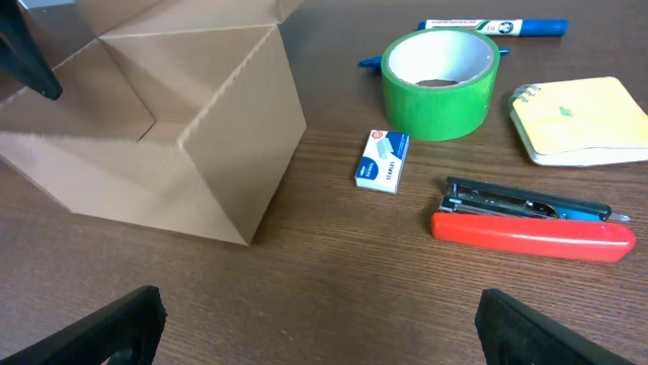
Query: What distance separates the yellow notepad from the camera?
A: 0.147 meters
B: 0.057 meters
C: 0.091 meters
D: 0.237 meters
Result: D
Query: Tell me the sideways offset of the blue marker @ (520,26) relative to the end effector.
A: 0.197 meters to the left
B: 0.197 meters to the right
Result: B
Query: Is the green tape roll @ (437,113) to the gripper's left or to its right?
A: left
B: right
Result: B
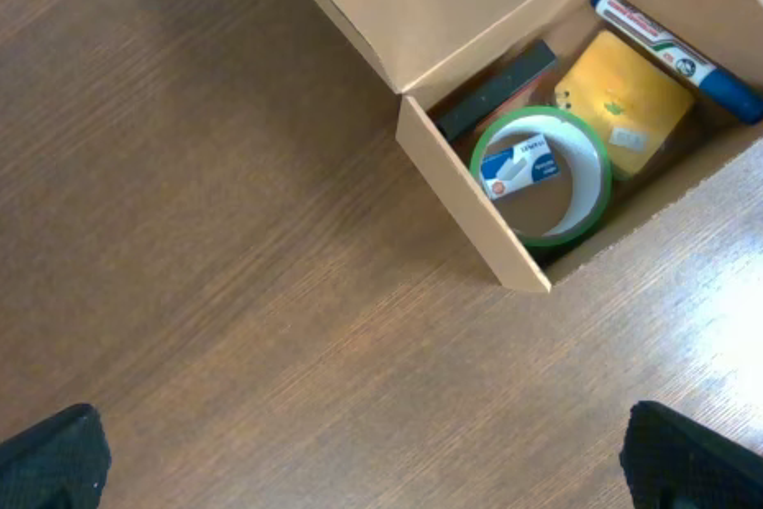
Query: What distance separates the blue cap @ (719,86) from the camera?
A: 0.330 meters
B: 0.574 meters
Result: A
Query: Tell me the sideways offset of the green tape roll relative to the end effector.
A: 0.132 meters to the right
B: 0.132 meters to the left
Result: A
Query: Is the blue cap @ (719,86) to the gripper's left or to its right?
A: left
B: right
Result: B
